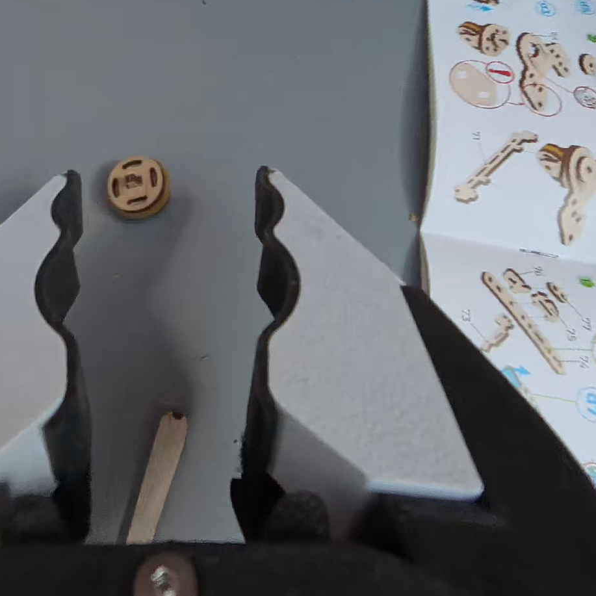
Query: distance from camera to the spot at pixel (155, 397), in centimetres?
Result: Somewhere near 15.8 centimetres.
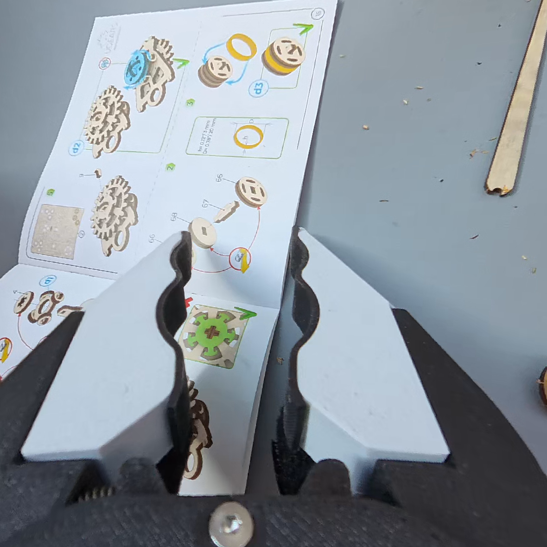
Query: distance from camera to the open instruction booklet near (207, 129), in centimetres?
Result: Somewhere near 17.9 centimetres.
